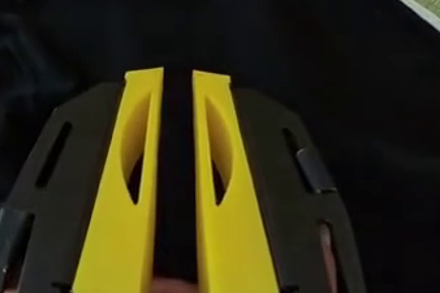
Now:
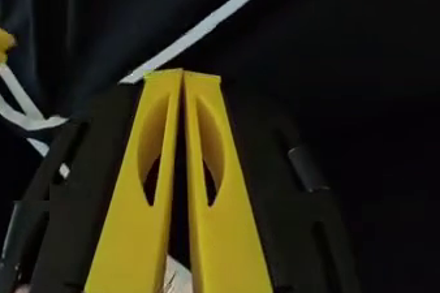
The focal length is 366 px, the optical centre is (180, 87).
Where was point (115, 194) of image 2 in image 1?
moved
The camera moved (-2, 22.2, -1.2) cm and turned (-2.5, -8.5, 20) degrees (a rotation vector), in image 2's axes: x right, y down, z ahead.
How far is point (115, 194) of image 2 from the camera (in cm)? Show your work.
Match in image 1: it moved, so can't triangulate
Depth ≈ 7.7 cm
